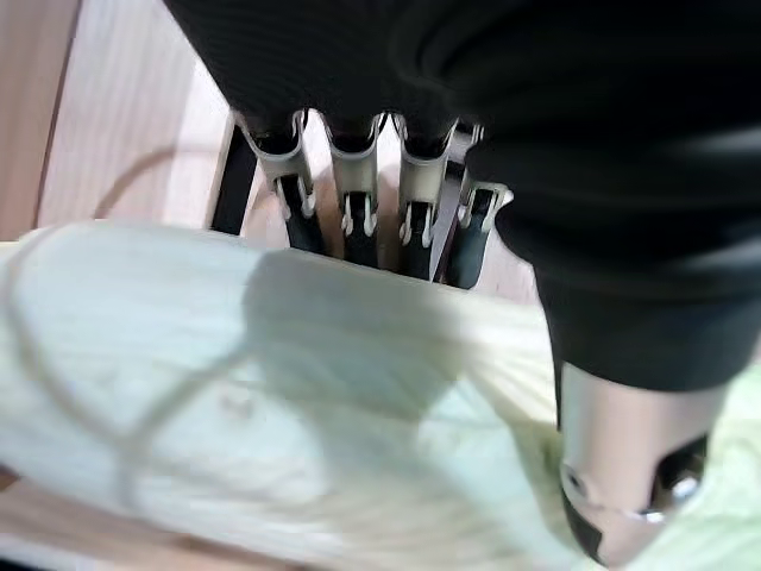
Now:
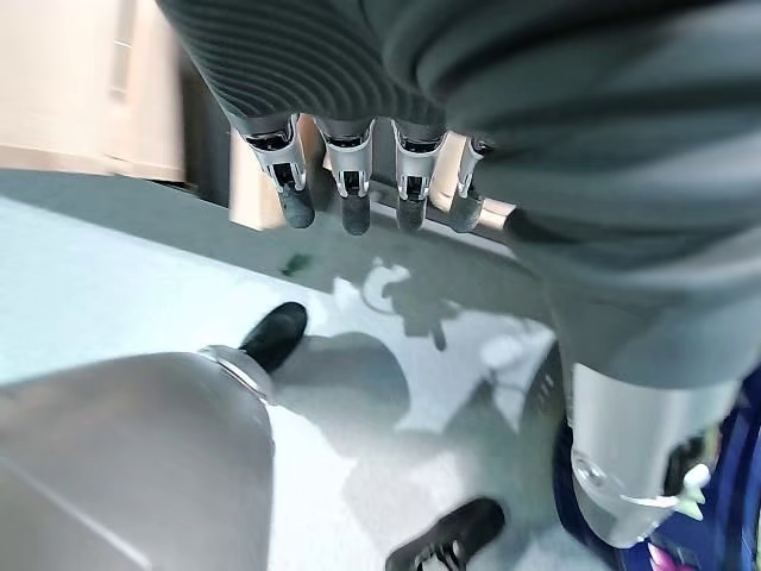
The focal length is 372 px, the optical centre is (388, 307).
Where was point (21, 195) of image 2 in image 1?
out of view
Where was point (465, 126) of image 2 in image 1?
on the gripper
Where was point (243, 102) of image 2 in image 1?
on the gripper
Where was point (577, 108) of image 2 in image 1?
on the gripper
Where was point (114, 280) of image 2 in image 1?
out of view
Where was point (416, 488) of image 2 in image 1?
out of view
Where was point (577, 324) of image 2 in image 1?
on the gripper
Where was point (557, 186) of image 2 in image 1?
on the gripper
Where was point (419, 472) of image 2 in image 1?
out of view
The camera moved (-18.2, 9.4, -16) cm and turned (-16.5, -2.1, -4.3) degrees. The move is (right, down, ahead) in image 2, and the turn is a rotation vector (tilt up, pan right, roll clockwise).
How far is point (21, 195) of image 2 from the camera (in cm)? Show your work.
Same point in image 1: out of view, so can't triangulate
Depth by eye ≈ 60.1 cm
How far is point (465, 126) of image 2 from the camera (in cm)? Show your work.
Same point in image 1: it moves with the camera, so can't triangulate
Depth by eye ≈ 6.6 cm
